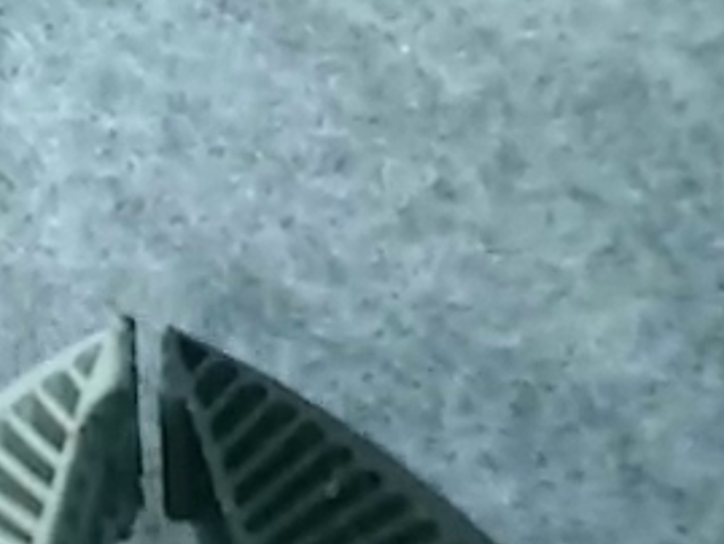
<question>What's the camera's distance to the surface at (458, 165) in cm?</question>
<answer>13.1 centimeters</answer>
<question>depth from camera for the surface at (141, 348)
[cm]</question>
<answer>13.2 centimeters</answer>
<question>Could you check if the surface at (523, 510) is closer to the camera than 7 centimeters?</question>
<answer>no</answer>
